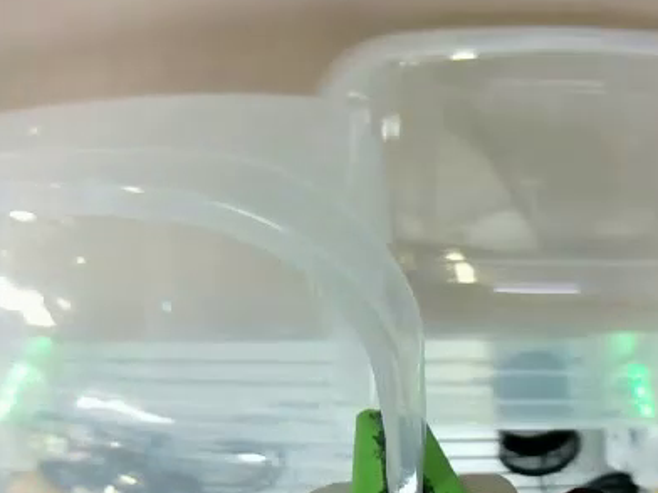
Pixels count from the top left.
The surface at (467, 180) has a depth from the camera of 35 centimetres.
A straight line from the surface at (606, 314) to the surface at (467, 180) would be 14 centimetres long.
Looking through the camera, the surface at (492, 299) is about 39 centimetres away.
